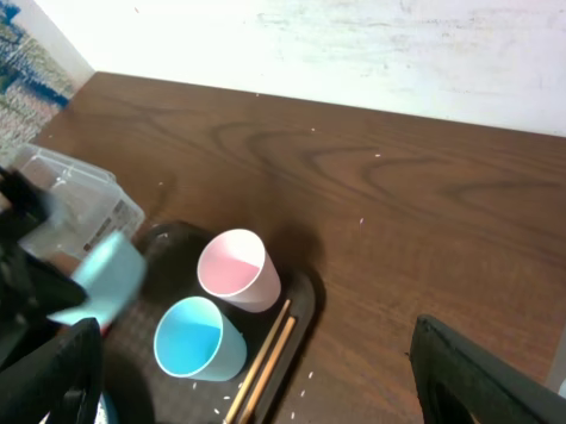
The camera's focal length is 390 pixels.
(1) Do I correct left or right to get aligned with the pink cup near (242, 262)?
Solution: My answer: left.
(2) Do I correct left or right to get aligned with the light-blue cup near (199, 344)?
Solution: My answer: left.
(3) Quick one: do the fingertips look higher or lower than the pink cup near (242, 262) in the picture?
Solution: The fingertips are lower in the picture.
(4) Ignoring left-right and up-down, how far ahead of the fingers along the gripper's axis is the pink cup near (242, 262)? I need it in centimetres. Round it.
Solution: Approx. 30 centimetres.
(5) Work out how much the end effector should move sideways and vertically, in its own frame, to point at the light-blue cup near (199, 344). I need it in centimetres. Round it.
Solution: Shift 7 centimetres to the left and 24 centimetres down.
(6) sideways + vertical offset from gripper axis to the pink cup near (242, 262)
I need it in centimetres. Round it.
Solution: The sideways and vertical offset from the gripper's axis to the pink cup near (242, 262) is 2 centimetres to the left and 16 centimetres down.
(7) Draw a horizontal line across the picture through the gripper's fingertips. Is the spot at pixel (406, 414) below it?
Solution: Yes.
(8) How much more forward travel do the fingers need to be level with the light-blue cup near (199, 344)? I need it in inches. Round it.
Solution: Looks like 10 inches.
